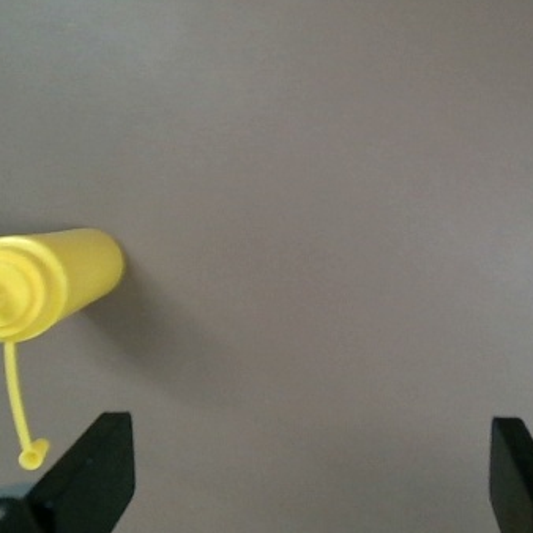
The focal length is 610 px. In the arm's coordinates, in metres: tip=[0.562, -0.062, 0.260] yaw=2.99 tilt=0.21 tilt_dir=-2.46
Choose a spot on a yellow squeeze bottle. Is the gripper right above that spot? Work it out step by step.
Yellow squeeze bottle: pixel (35, 283)
Where the gripper would land: (285, 309)
Error right in the image ≈ -0.113 m
Error up in the image ≈ 0.032 m
Image right, in the arm's axes = (cos(yaw), sin(yaw)) = (cos(2.99), sin(2.99)) = (-0.989, 0.151)
Image up, in the arm's axes = (-sin(yaw), cos(yaw)) = (-0.151, -0.989)
Move = error right × image right + error up × image up = -0.113 × (-0.989, 0.151) + 0.032 × (-0.151, -0.989) = (0.107, -0.049) m
Goal = tip + move = (0.562, -0.062) + (0.107, -0.049) = (0.669, -0.111) m
Distance to move = √(0.107² + (-0.049)²) = 0.118 m
Lined up (within 0.02 m)? 0.118 ≥ 0.02, so no
